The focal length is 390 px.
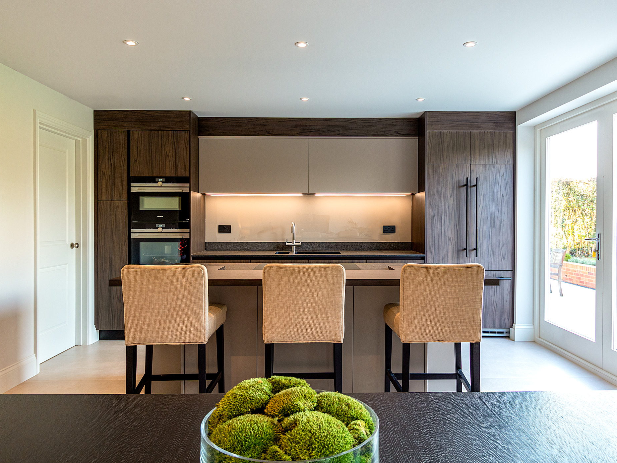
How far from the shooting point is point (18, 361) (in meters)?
3.15

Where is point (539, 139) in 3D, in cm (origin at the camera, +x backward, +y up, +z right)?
(-421, 98, 246)

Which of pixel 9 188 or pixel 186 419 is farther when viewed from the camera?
pixel 9 188

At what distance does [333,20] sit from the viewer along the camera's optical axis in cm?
236

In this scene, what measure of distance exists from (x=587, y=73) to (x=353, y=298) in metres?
2.68

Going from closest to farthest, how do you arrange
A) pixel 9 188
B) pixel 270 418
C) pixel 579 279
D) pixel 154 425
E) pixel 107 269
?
pixel 270 418, pixel 154 425, pixel 9 188, pixel 579 279, pixel 107 269

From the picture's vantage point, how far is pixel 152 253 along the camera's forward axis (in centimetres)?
431

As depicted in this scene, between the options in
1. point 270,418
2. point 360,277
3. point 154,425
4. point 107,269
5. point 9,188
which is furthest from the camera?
point 107,269

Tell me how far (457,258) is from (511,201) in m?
0.85

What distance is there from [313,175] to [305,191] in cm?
20

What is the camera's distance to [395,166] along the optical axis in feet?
14.8

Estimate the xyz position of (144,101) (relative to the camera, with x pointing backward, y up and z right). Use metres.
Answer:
(-3.97, 1.30, -1.65)

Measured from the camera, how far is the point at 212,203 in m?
4.90

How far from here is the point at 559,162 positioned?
3.91 m

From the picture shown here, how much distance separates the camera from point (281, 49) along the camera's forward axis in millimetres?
2770

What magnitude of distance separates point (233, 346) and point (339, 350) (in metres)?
0.74

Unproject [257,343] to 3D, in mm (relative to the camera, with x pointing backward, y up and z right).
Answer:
(-2482, -702, -319)

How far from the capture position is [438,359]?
2.45 m

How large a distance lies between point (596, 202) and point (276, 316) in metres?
2.95

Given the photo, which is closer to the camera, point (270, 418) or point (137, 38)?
point (270, 418)

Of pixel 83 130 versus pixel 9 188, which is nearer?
pixel 9 188

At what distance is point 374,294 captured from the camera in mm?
2520

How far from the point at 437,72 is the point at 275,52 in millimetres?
1331
